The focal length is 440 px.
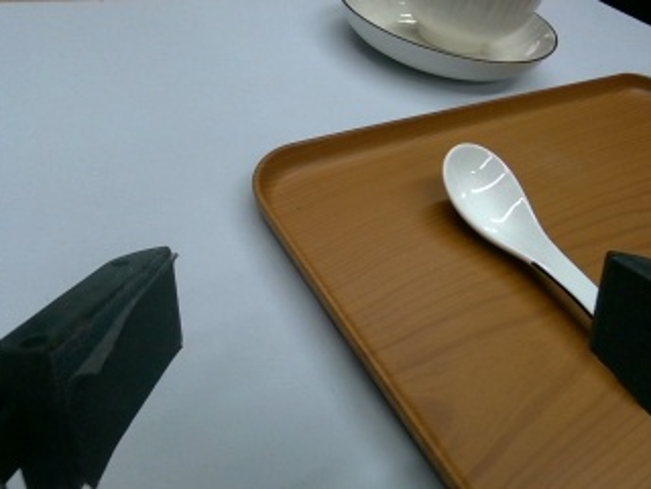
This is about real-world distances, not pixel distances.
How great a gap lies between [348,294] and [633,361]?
140 mm

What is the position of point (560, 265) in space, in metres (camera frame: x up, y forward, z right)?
(-0.011, 0.226, 0.123)

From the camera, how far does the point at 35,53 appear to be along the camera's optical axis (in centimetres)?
32.6

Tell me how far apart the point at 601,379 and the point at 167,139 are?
276 mm

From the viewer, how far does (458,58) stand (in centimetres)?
34.0

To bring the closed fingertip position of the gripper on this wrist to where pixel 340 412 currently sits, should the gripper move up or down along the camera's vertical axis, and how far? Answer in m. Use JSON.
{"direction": "down", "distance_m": 0.060}

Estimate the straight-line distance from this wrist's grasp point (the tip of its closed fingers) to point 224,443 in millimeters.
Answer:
94

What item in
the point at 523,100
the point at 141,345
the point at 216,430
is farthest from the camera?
the point at 523,100

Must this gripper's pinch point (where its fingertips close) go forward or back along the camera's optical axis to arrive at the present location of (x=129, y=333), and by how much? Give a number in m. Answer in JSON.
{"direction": "back", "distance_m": 0.042}

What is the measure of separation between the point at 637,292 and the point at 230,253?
6.98 inches

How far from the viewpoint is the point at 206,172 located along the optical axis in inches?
10.37

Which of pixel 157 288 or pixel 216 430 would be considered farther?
pixel 216 430

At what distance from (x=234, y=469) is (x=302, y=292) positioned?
0.083 meters

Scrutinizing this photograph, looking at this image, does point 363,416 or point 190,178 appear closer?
point 363,416

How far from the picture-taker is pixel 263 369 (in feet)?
0.593

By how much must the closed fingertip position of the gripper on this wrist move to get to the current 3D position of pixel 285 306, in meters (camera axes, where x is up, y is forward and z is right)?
(-0.022, 0.093, -0.032)

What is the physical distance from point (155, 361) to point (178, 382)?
0.101 meters

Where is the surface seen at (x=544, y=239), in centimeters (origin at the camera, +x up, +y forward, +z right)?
(0.3, 23.7, 12.0)

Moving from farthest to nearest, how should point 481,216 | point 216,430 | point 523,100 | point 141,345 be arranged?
point 523,100 > point 481,216 > point 216,430 > point 141,345

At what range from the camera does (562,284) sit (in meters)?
0.219

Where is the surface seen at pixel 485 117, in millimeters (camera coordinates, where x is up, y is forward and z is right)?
(97, 331, 122)

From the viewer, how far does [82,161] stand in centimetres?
25.2

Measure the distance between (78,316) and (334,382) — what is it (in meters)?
0.135

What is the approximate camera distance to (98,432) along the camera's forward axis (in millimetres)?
63

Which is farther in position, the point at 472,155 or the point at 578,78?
the point at 578,78

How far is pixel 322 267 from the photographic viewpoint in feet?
0.727

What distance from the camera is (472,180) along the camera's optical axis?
25.8 centimetres
